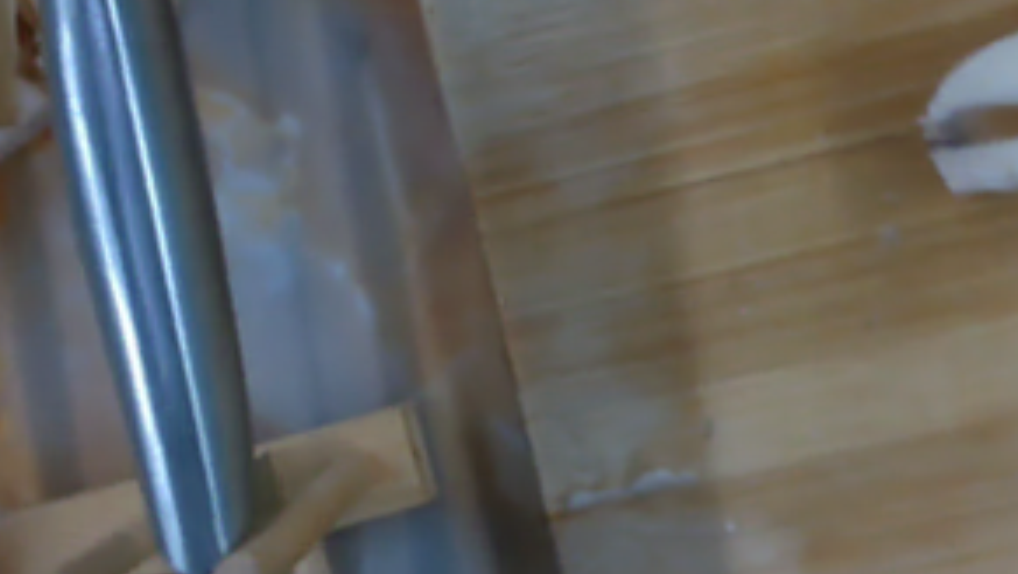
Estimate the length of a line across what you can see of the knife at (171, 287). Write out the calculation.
True size ≈ 2.0 cm
Endpoints: (100, 301), (224, 277)
Size in pixels = √((224 - 100)² + (301 - 277)²) = 126 px
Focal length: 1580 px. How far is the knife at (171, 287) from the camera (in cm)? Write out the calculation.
Depth = focal length × true size / size in pixels = 1580 × 2.0 / 126 = 25.1 cm
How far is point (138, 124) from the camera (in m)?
0.25
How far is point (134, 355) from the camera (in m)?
0.25
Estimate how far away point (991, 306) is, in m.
0.32
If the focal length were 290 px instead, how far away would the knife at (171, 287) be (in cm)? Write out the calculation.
Depth = focal length × true size / size in pixels = 290 × 2.0 / 126 = 4.6 cm
